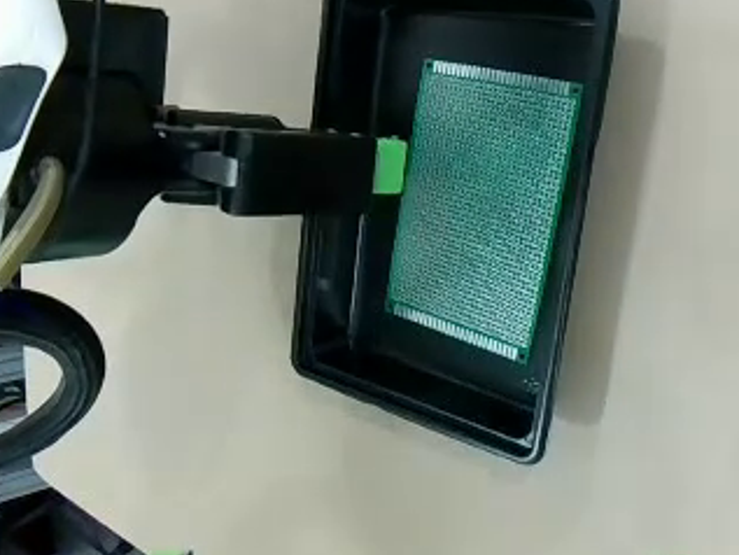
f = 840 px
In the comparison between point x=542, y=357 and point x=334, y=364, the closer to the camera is point x=542, y=357.
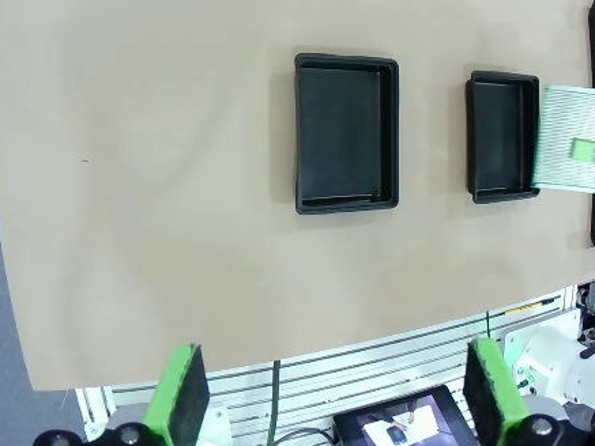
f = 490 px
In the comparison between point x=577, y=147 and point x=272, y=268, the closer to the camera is point x=577, y=147.
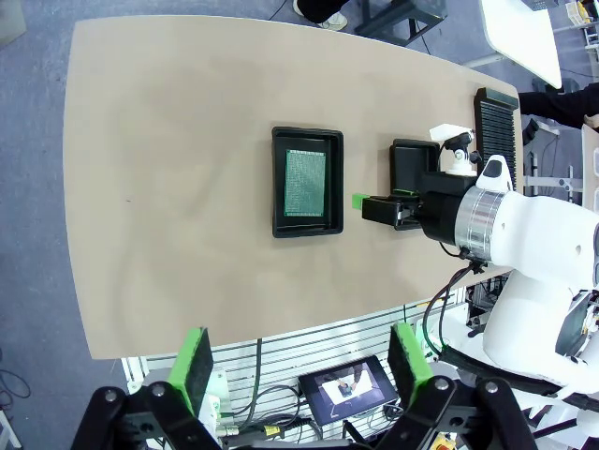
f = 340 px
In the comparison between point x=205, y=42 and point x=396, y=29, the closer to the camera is point x=205, y=42.
